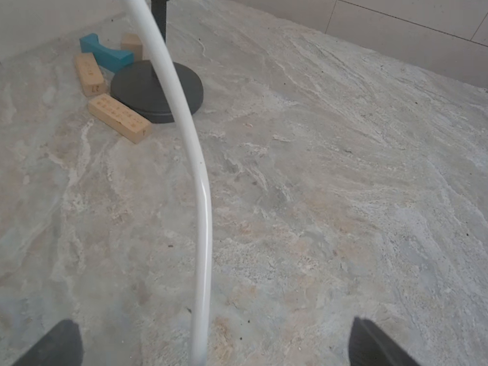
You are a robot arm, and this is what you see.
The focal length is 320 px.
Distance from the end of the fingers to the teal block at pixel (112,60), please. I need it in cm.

38.3 cm

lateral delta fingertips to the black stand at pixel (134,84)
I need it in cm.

9.9 cm left

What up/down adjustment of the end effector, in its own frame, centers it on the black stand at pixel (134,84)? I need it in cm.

2.9 cm down

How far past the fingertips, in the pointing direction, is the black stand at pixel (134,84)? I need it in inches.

12.4 in

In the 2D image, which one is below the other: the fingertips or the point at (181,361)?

the point at (181,361)

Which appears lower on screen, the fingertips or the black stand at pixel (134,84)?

the fingertips

